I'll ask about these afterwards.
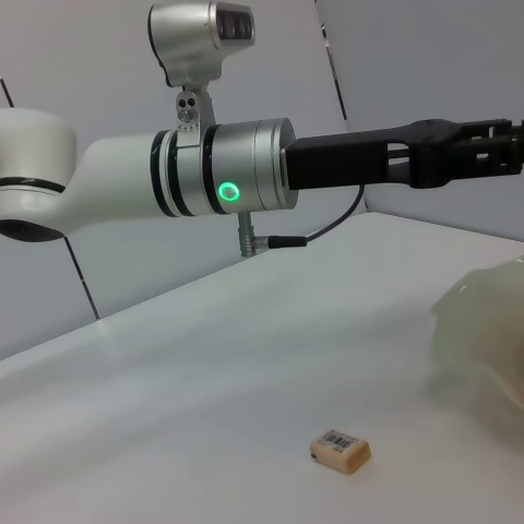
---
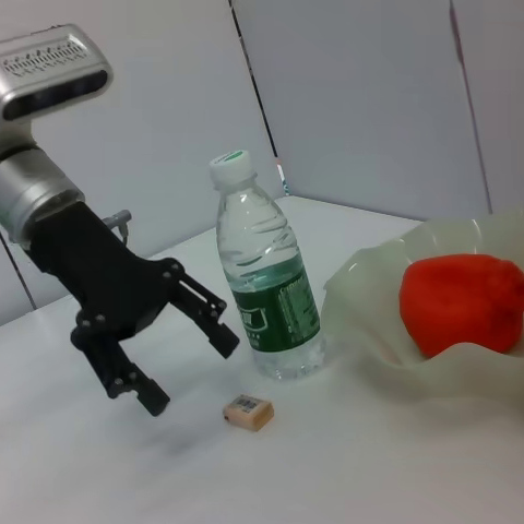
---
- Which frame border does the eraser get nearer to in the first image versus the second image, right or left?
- right
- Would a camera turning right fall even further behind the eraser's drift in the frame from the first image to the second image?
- yes
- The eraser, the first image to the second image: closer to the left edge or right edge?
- left edge
